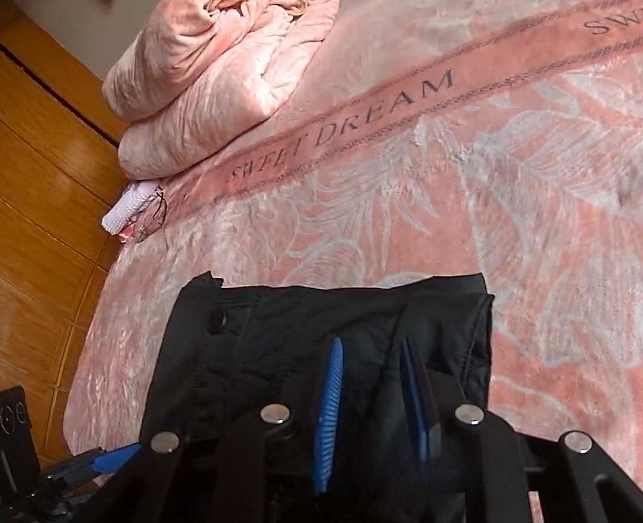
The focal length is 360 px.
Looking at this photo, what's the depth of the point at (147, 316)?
I'd estimate 58.3 centimetres.
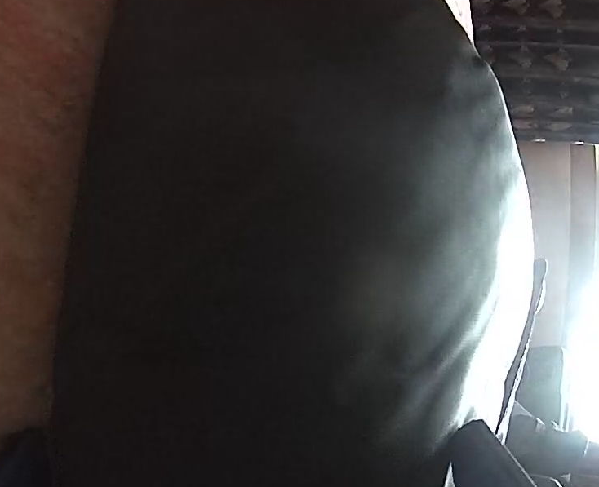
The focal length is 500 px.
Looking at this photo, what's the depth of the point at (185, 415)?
I'd estimate 7.7 centimetres.
